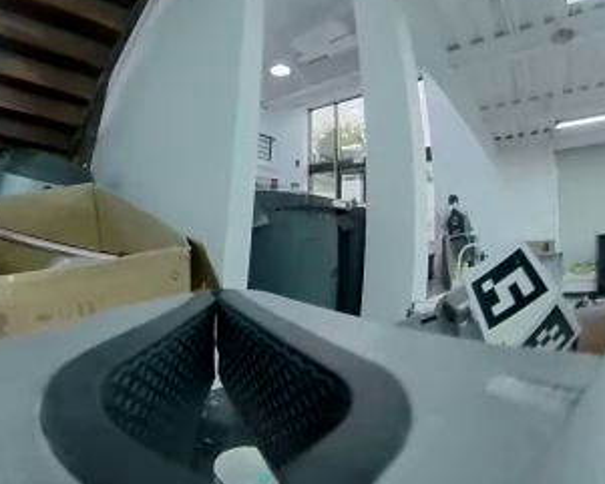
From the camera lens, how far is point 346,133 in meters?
5.766

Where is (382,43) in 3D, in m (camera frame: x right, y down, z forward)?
(0.491, -1.023, 1.427)

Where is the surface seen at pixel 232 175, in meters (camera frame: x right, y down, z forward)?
(-0.203, -0.190, 0.862)

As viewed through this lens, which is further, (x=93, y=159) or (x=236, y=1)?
(x=93, y=159)

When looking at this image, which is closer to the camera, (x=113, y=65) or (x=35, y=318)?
(x=35, y=318)

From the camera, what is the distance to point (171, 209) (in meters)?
1.086

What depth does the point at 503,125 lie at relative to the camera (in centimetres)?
477.4

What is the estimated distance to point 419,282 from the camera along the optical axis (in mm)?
1474

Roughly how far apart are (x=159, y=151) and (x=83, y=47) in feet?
3.234

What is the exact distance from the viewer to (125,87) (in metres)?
1.628

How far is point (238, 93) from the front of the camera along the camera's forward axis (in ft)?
2.795

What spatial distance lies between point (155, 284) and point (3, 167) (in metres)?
1.206

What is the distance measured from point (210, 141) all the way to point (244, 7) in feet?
1.681

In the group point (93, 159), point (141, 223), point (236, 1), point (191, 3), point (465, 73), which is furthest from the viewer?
point (465, 73)

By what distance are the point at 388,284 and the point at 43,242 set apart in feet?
4.480

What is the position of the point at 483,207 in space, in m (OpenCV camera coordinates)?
(3.537, -0.485, 5.883)

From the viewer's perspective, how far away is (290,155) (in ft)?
21.157

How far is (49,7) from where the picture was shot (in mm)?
894

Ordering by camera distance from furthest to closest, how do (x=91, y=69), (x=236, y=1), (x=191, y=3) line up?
(x=91, y=69) > (x=191, y=3) > (x=236, y=1)

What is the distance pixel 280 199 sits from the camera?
112.9cm

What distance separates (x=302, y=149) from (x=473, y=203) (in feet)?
11.908

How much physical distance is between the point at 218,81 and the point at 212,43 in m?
0.212

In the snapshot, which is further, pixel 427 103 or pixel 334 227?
pixel 427 103
